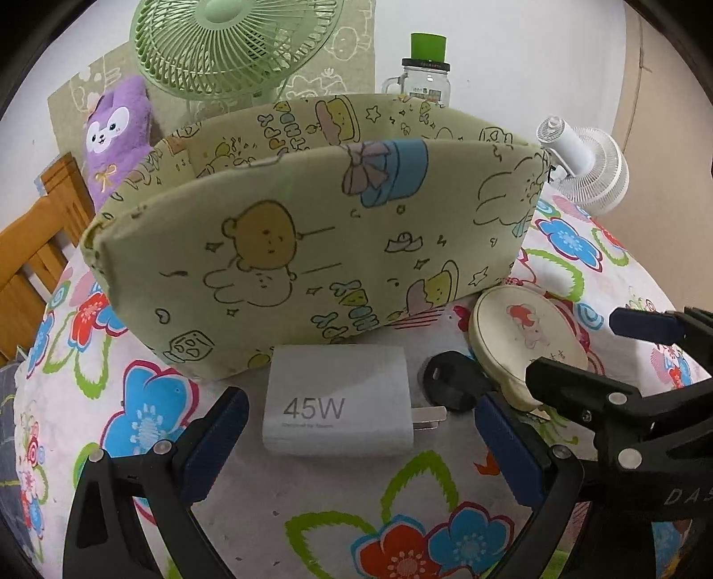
The camera is separated from point (x=165, y=124) by 0.28 m.
From the lens, the box seen at (x=313, y=249) is about 0.08 m away.
The z-distance from the camera to the charger seen at (x=338, y=403) is 0.10 m.
Measured in 3D, the distance from the charger seen at (x=338, y=403) to the box seen at (x=313, y=249) is 0.06 m.
Looking through the camera, point (x=164, y=335) is about 0.08 m away.
